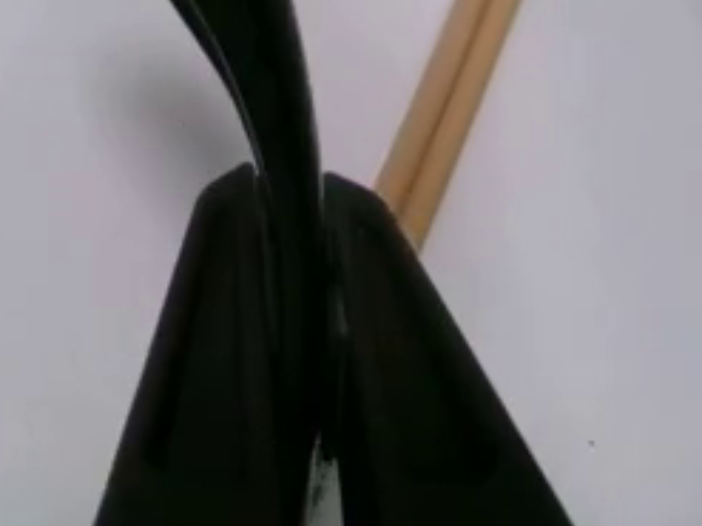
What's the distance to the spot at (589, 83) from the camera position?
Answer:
The range from the camera to the spot at (589, 83) is 20.5 centimeters.
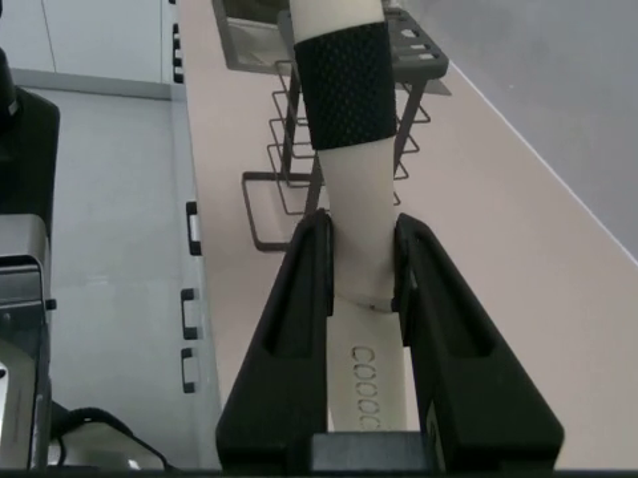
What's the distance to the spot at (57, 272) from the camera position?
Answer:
The range from the camera to the spot at (57, 272) is 130.6 centimeters.
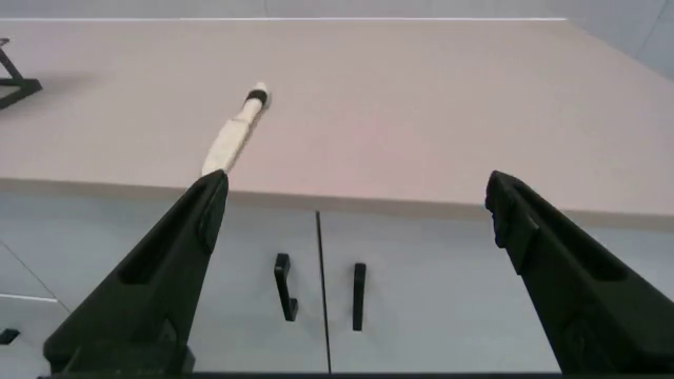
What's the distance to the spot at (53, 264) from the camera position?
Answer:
The range from the camera to the spot at (53, 264) is 40.3 centimeters.
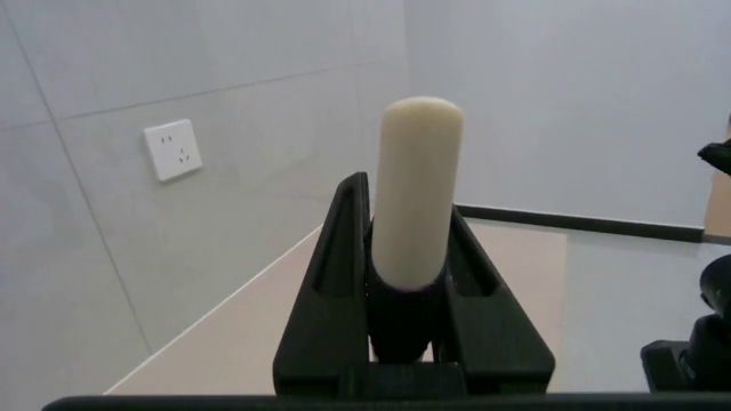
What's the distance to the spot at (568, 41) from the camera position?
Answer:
The range from the camera to the spot at (568, 41) is 150.6 centimeters.
